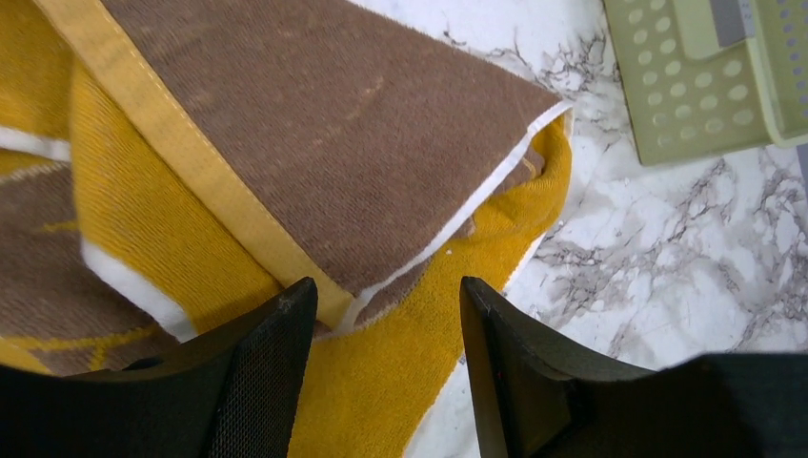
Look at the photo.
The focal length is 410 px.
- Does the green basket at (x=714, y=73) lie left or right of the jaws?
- Right.
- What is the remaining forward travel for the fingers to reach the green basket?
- 0.150 metres.
